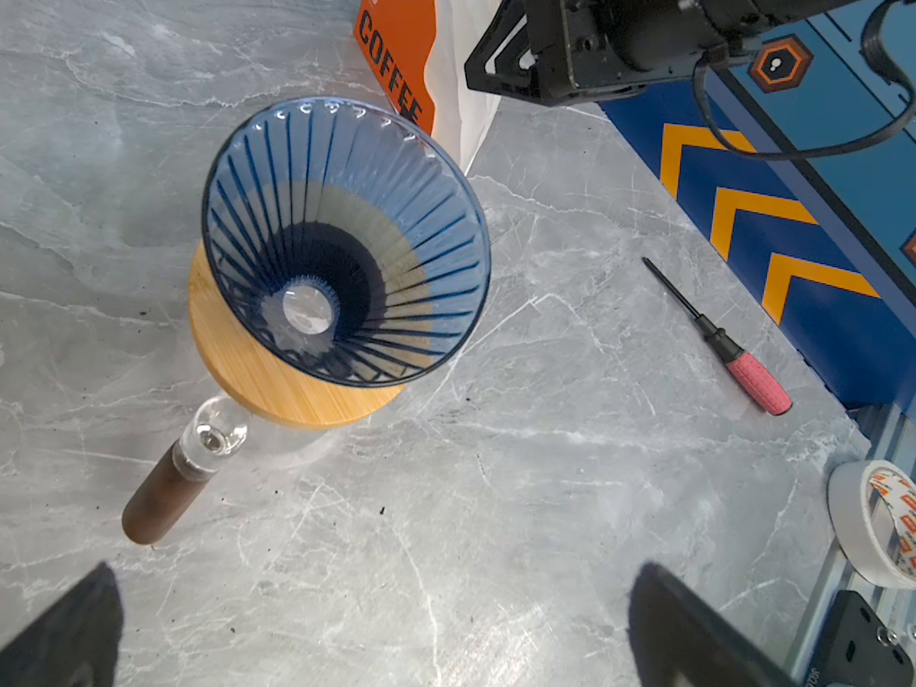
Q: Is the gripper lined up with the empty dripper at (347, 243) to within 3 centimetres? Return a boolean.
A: true
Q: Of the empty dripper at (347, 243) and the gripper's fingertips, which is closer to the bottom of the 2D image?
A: The gripper's fingertips are nearer the bottom of the 2D image than the empty dripper at (347, 243).
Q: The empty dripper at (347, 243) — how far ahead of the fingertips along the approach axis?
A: About 144 millimetres along the axis.
